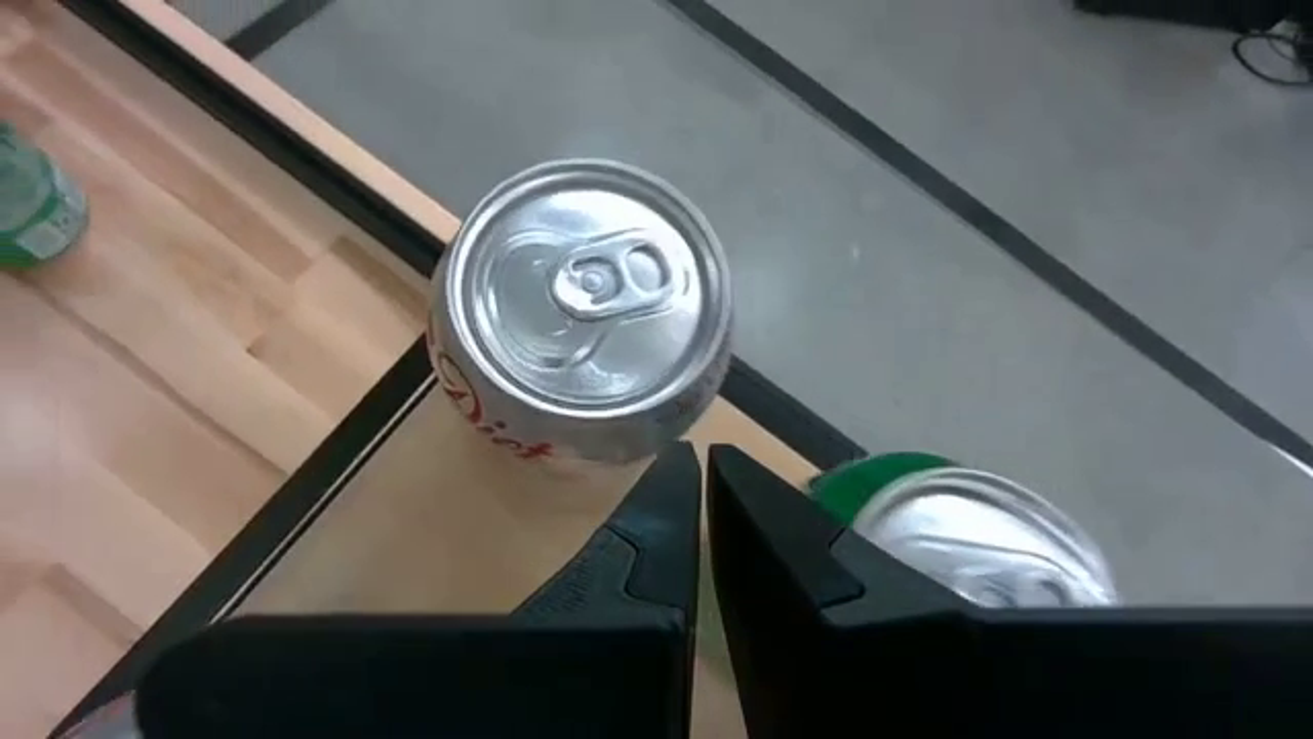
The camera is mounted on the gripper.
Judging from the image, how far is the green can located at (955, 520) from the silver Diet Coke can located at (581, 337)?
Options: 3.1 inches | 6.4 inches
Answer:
3.1 inches
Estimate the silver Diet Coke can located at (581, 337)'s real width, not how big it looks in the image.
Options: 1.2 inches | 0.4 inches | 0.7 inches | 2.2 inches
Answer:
2.2 inches
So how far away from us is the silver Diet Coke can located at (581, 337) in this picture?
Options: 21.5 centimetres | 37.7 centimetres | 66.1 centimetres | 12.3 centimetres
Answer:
12.3 centimetres
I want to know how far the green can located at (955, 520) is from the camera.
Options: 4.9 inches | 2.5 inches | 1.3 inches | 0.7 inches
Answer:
4.9 inches
